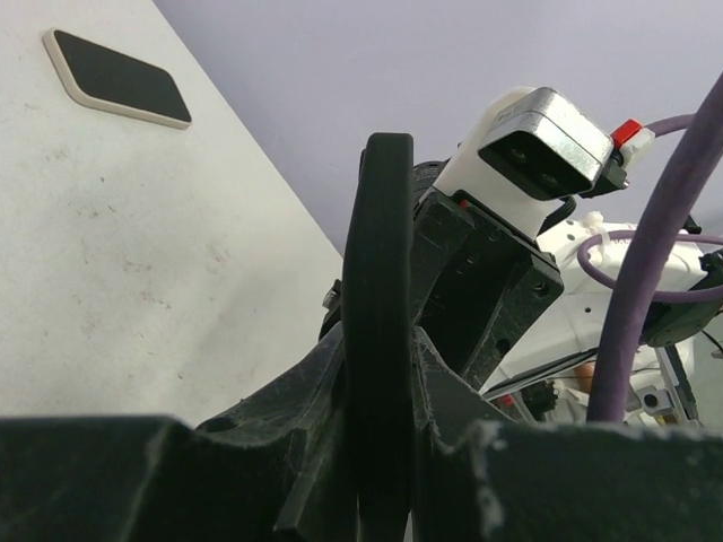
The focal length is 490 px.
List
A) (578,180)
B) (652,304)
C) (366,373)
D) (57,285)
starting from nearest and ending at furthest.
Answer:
1. (366,373)
2. (578,180)
3. (57,285)
4. (652,304)

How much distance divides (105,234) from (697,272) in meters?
0.504

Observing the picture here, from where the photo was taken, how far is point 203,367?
17.32 inches

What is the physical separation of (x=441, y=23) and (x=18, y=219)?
22.25 inches

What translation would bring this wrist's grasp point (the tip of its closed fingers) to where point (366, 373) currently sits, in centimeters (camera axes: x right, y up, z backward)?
(-0.6, 0.2, 6.7)

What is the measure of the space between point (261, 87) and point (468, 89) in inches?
12.11

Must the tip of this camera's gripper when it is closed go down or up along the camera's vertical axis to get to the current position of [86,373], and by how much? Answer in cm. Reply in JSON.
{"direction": "down", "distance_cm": 5.1}

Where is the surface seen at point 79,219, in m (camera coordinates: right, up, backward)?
(-0.222, 0.041, -0.403)

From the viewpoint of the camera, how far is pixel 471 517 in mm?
30

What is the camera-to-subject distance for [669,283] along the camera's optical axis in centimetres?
40.8

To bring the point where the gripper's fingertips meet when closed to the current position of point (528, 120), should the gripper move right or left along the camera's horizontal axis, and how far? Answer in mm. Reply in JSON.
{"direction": "right", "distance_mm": 58}

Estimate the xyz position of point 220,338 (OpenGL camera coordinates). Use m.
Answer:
(-0.132, -0.064, -0.474)

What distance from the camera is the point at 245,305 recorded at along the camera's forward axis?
0.530 m

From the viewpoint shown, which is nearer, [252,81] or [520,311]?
[520,311]

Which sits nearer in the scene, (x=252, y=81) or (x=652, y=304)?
(x=652, y=304)

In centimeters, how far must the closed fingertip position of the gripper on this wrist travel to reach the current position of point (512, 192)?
11.3

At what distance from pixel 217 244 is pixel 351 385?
0.482m

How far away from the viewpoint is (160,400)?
386mm

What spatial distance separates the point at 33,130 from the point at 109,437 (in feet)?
1.502

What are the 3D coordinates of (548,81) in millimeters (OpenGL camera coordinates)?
(272, 275, -691)

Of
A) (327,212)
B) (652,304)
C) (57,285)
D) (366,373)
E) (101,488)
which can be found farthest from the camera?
(327,212)

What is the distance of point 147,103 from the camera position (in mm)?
528

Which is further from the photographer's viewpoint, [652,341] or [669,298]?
[652,341]

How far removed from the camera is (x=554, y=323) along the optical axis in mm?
541

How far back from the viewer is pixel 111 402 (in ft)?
1.155

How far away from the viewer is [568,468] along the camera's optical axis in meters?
0.031

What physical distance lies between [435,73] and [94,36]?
425mm
